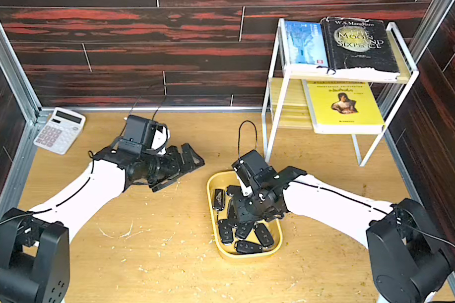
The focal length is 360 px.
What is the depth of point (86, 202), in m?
0.548
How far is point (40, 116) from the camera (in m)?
1.255
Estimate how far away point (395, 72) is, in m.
0.811
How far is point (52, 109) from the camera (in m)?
1.191
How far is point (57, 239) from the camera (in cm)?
46.5
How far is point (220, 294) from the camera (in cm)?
85.5
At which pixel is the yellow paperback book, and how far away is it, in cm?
(335, 106), 97.2 cm
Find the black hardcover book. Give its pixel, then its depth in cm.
(349, 42), 89.0 cm
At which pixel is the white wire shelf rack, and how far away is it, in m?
(346, 78), 0.839 m
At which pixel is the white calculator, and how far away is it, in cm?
(62, 130), 115.1 cm
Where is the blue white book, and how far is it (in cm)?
(305, 46), 89.1 cm
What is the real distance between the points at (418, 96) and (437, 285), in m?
0.748
